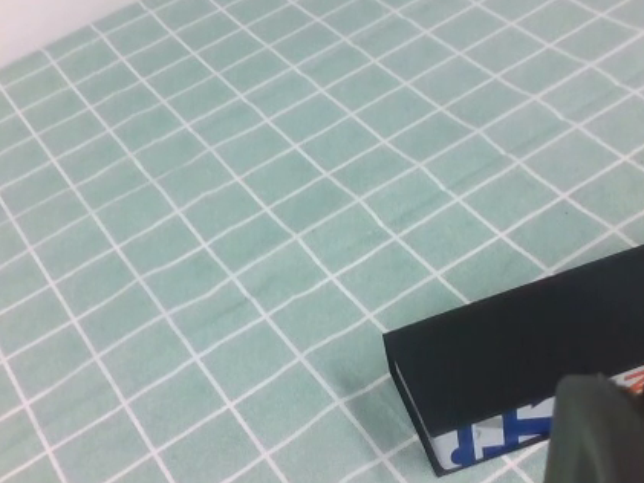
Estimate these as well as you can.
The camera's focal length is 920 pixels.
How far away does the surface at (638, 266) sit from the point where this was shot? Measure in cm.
43.8
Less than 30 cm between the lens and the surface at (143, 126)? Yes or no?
no
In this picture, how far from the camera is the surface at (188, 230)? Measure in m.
0.594
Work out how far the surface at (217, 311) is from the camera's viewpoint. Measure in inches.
21.4
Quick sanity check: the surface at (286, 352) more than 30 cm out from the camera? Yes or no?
yes
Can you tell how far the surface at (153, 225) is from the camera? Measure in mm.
604
